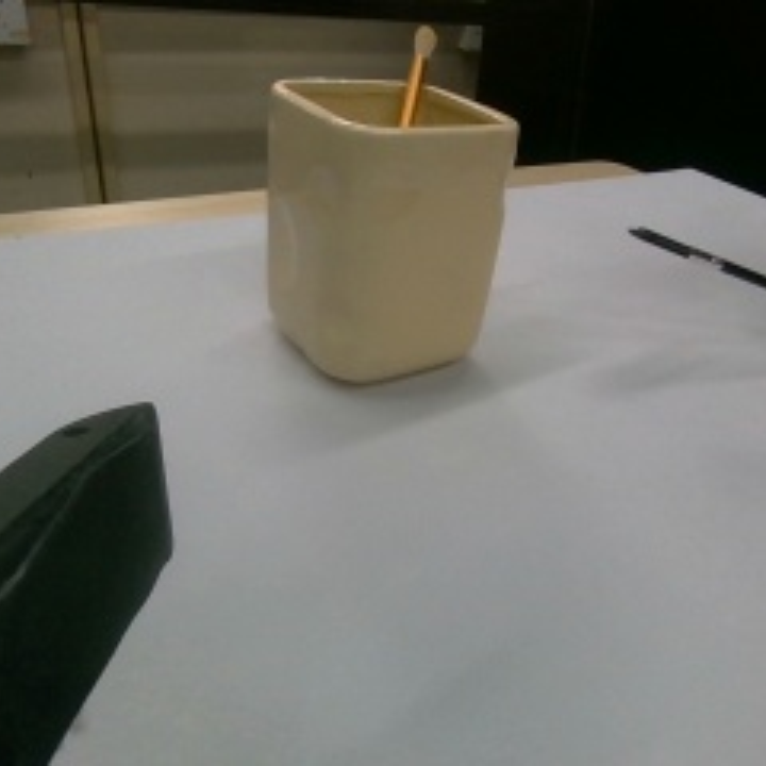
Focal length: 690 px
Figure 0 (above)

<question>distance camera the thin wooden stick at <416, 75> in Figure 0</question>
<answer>0.306 metres</answer>
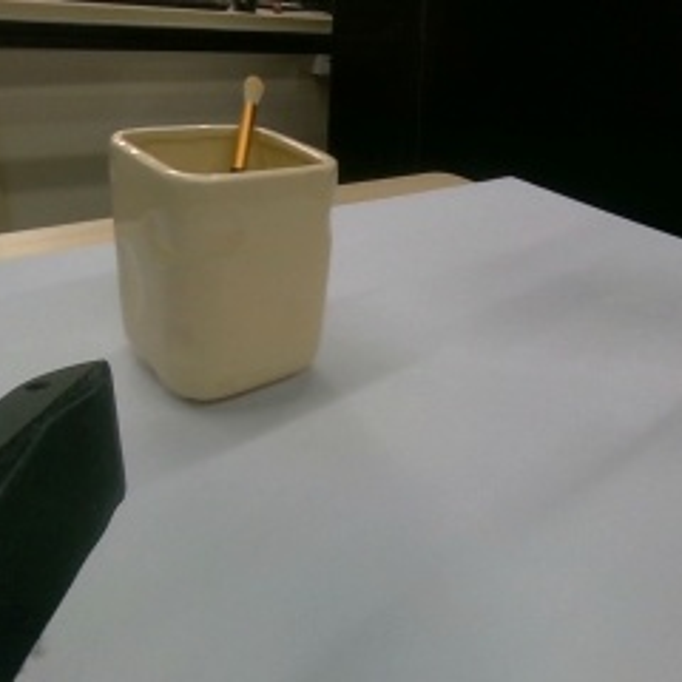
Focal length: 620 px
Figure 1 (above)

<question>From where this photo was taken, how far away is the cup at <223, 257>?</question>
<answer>0.246 metres</answer>
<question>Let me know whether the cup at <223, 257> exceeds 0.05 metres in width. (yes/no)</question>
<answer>yes</answer>
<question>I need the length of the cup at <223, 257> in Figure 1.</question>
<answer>0.136 metres</answer>
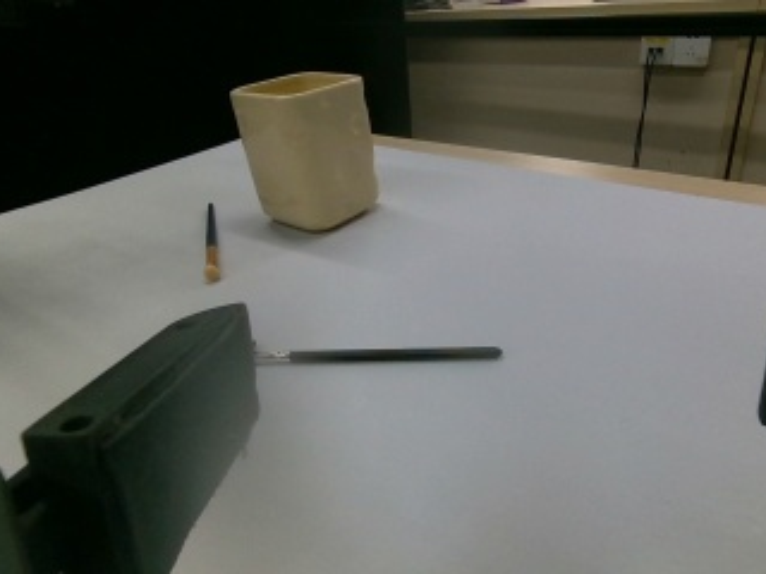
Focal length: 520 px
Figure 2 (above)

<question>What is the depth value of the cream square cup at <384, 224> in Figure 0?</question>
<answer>0.251 metres</answer>
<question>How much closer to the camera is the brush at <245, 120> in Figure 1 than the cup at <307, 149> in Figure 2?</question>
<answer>0.081 metres</answer>
